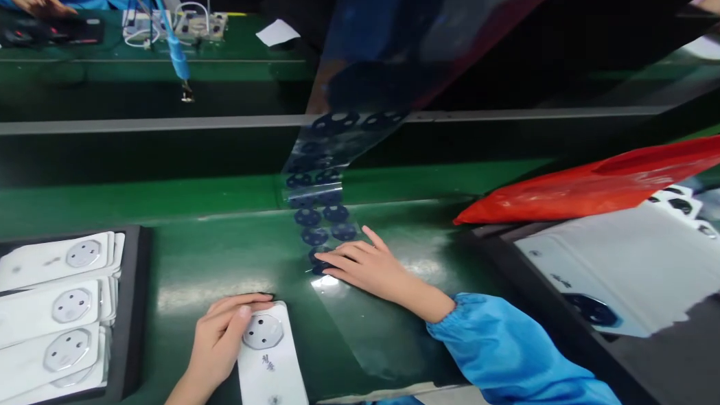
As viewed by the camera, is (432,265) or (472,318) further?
(432,265)

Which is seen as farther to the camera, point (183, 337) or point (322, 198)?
point (322, 198)

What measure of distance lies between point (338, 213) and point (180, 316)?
344 millimetres

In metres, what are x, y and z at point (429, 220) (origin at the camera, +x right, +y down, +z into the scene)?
(0.131, 0.050, 0.498)

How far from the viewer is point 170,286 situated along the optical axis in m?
0.257

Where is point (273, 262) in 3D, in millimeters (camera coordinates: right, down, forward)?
(-143, 132, 332)

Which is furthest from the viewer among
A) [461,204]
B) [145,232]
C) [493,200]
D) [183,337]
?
[461,204]

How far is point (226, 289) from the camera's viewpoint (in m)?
0.286

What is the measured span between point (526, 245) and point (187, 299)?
54.0 cm

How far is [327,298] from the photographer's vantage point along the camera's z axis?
33.1 cm

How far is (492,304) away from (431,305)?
0.073m

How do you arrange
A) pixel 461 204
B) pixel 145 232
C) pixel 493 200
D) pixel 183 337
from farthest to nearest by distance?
pixel 461 204 > pixel 493 200 > pixel 145 232 > pixel 183 337

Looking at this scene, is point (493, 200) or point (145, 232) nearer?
point (145, 232)

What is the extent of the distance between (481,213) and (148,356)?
2.000ft

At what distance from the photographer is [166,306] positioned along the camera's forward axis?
0.241m

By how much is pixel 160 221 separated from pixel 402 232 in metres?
0.455

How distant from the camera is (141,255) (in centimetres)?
25.2

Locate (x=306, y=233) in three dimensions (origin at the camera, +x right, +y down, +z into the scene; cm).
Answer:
(-9.8, 7.3, 38.3)

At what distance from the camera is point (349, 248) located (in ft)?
1.119

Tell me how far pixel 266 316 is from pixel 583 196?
51.3 centimetres

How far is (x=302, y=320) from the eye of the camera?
0.298 metres

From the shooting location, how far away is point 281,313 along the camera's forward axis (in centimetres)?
26.3

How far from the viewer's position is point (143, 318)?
0.218 m
